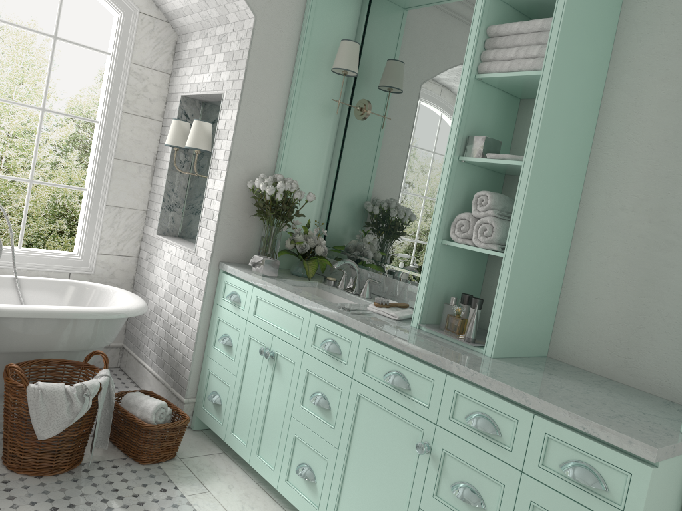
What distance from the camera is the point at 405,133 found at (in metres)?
3.74

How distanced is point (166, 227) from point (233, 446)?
185cm

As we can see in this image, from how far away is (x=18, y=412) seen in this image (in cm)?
298

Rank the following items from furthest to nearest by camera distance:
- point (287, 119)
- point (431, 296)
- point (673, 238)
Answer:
1. point (287, 119)
2. point (431, 296)
3. point (673, 238)

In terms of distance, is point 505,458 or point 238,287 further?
point 238,287

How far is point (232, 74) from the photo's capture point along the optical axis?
393cm

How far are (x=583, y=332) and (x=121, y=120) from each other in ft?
11.8

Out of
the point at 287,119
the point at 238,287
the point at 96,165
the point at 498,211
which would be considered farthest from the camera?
the point at 96,165

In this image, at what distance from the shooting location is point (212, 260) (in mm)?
3869

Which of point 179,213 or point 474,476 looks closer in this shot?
point 474,476

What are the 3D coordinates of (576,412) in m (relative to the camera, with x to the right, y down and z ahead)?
(0.78, 0.61, 1.97)

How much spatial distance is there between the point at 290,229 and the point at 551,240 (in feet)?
6.43

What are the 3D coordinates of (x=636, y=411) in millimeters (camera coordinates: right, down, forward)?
(1064, 652, 2126)

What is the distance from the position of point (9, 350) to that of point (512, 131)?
306 centimetres

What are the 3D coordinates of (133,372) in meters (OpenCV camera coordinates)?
(-1.62, 1.11, 4.62)

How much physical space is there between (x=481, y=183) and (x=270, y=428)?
175 centimetres

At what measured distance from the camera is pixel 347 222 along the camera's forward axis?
4.08m

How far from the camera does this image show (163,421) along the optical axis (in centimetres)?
341

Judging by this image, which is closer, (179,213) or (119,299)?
(119,299)

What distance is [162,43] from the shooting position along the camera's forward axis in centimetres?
465

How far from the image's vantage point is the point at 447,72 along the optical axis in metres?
3.53

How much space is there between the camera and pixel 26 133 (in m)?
8.68

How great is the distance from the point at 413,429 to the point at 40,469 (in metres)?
1.96
